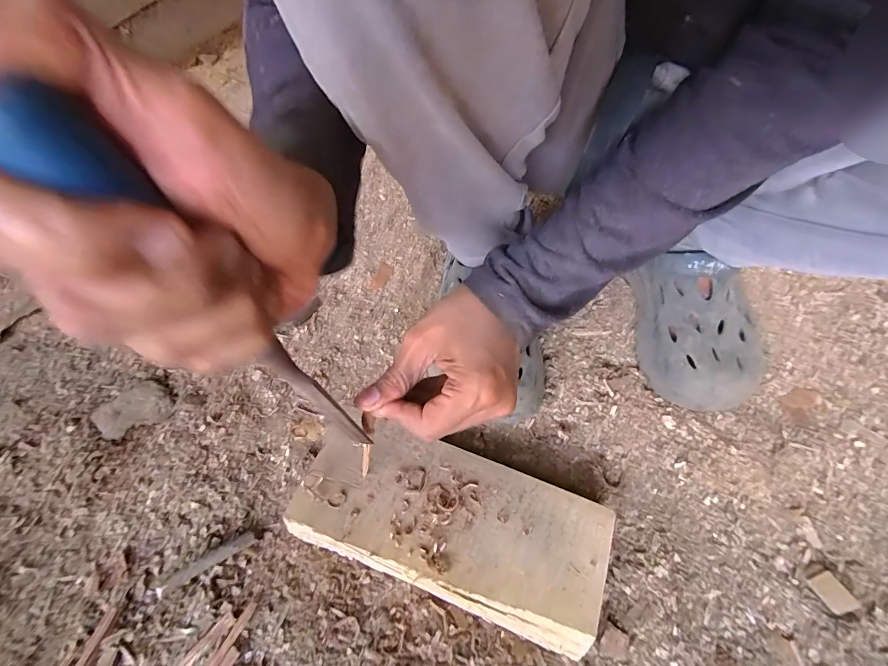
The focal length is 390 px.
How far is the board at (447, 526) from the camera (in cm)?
33.4
